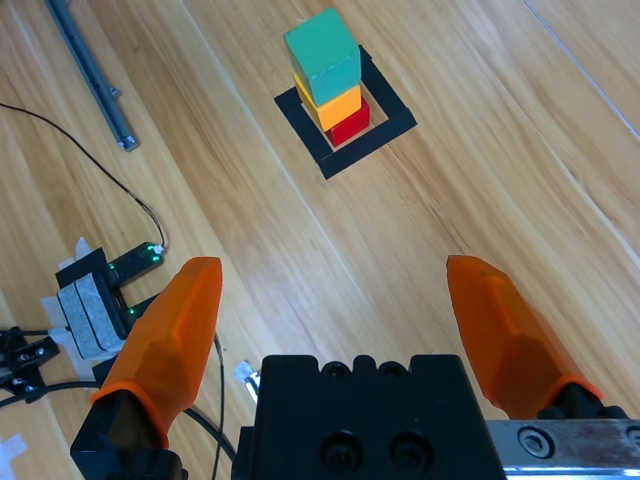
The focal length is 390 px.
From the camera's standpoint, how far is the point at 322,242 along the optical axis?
1.209 feet

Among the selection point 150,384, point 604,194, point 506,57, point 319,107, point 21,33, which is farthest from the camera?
point 21,33

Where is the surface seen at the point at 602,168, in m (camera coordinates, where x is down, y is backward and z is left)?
(-0.072, -0.348, -0.254)

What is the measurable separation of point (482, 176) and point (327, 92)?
16.7 centimetres

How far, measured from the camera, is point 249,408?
35.6cm

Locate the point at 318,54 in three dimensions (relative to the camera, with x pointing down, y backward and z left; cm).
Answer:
(-13.3, -26.8, 0.1)

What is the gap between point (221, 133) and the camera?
15.56 inches

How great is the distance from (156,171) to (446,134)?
289 millimetres

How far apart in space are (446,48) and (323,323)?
0.29 meters

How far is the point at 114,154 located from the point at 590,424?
444 mm

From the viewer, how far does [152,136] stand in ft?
1.32

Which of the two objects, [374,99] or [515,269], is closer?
[515,269]

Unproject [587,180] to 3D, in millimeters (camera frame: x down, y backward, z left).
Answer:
(-61, -348, -240)

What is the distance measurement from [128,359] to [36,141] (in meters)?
0.44

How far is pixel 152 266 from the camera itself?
1.231 ft

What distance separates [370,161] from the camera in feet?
1.23

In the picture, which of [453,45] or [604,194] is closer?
[604,194]

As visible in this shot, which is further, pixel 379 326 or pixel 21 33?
pixel 21 33

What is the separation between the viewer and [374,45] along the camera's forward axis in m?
0.39

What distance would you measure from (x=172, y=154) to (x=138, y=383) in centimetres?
35.4

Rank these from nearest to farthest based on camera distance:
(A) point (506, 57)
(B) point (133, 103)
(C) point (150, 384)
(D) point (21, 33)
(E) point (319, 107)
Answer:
(C) point (150, 384) < (E) point (319, 107) < (A) point (506, 57) < (B) point (133, 103) < (D) point (21, 33)

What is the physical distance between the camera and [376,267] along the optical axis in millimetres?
360

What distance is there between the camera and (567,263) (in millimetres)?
341
